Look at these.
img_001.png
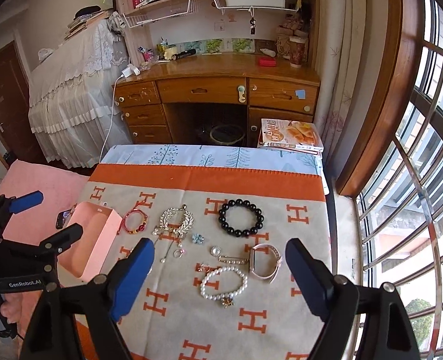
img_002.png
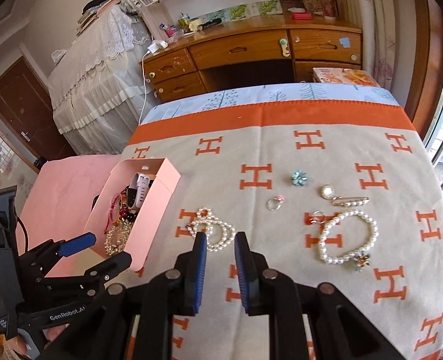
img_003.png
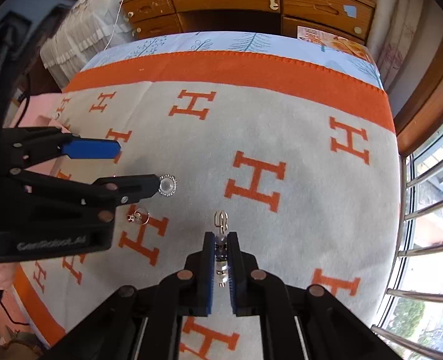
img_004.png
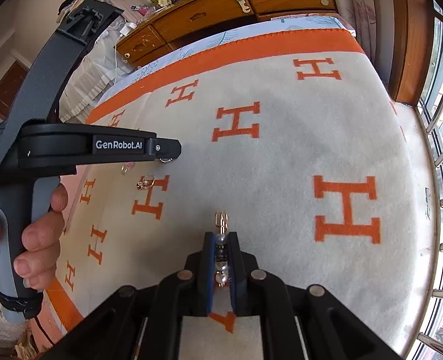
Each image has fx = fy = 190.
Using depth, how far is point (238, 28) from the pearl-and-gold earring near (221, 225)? Approx. 0.367 m.
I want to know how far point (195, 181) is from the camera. Approx. 0.164 m.
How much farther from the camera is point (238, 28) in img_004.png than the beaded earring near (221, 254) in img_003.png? 0.173 m.
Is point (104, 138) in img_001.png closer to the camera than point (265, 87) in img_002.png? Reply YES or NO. NO.
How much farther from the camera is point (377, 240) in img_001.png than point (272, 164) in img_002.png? 0.340 m.
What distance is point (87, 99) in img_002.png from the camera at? Approx. 1.122 m.
